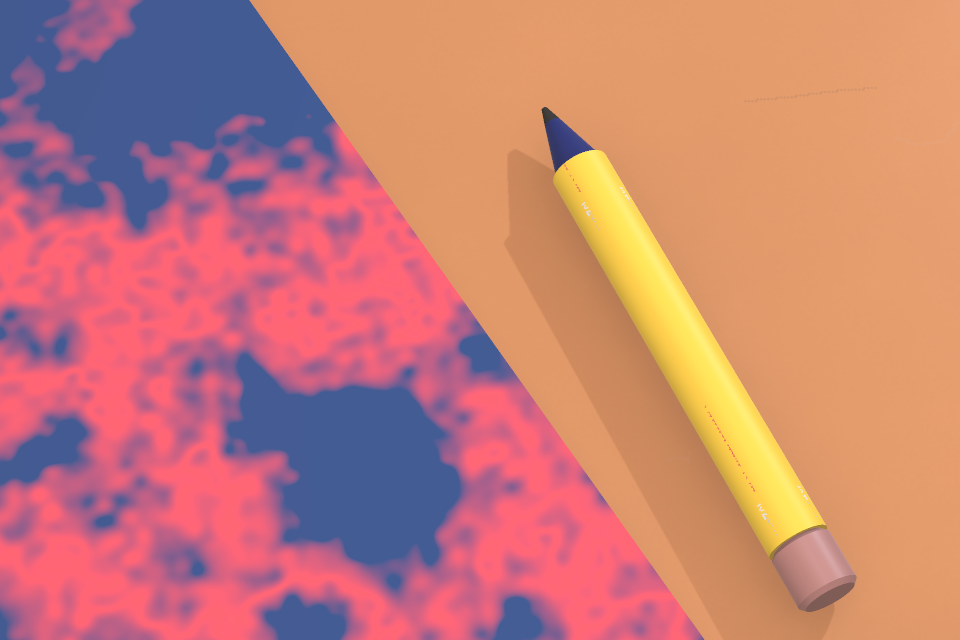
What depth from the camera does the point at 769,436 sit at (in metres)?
0.380

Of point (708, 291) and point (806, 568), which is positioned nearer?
point (806, 568)

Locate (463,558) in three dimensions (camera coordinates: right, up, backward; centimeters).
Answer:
(-0.3, -4.5, -38.0)

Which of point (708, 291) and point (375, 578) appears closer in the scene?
point (375, 578)

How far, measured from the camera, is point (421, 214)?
0.415 metres

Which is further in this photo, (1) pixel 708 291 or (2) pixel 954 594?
(1) pixel 708 291

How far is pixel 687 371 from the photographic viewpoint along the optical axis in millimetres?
386

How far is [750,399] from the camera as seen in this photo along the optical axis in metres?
0.385

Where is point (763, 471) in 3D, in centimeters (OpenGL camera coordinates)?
(5.3, -2.8, -37.5)

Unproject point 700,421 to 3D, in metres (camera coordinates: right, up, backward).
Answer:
(0.042, -0.019, -0.383)

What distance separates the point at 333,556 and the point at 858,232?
126 mm

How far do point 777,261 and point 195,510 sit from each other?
5.00 inches

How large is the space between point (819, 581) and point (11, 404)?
6.28 inches

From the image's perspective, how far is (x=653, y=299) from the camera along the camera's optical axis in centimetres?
39.2

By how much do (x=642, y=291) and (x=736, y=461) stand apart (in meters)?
0.040

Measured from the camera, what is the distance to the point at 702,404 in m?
0.383

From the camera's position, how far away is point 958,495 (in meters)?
0.385

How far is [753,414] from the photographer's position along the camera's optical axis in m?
0.382

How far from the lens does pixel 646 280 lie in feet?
1.293

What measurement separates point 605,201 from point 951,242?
72 millimetres
